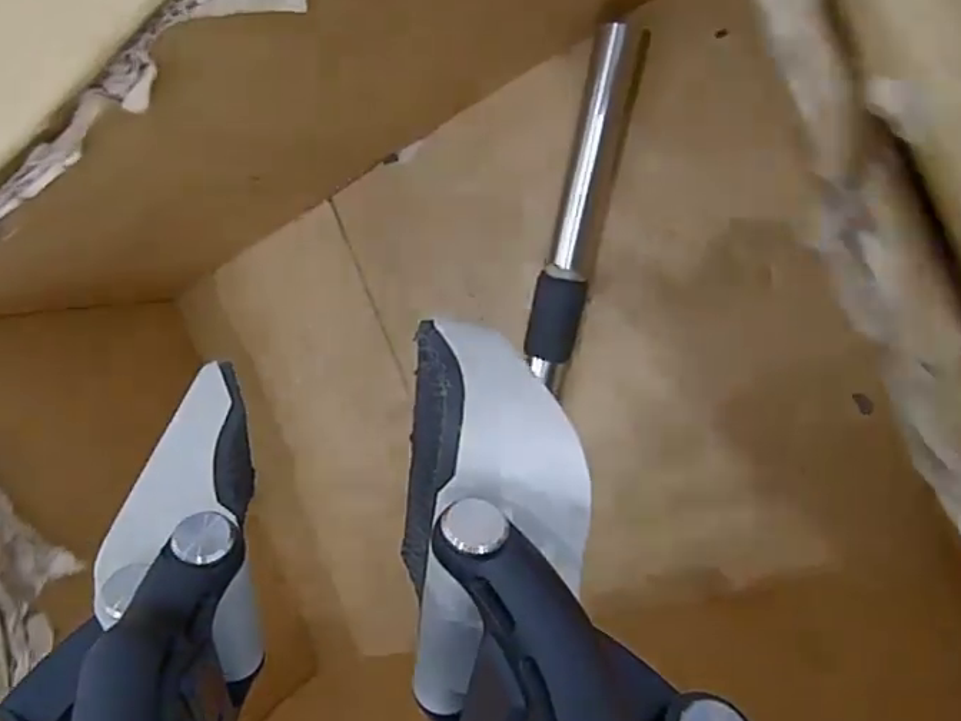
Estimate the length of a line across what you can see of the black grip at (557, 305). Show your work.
True size ~ 3.3 cm
Edges: (545, 359), (565, 275)
Size in pixels = sqrt((565 - 545)**2 + (359 - 275)**2) = 86 px
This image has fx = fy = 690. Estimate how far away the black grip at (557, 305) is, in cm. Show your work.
Distance = focal length * true size / size in pixels = 690 * 3.3 / 86 = 26.5 cm
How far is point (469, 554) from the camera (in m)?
0.085
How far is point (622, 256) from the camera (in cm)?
26.1
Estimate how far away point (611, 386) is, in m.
0.271
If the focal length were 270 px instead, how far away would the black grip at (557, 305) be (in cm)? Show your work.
Distance = focal length * true size / size in pixels = 270 * 3.3 / 86 = 10.4 cm
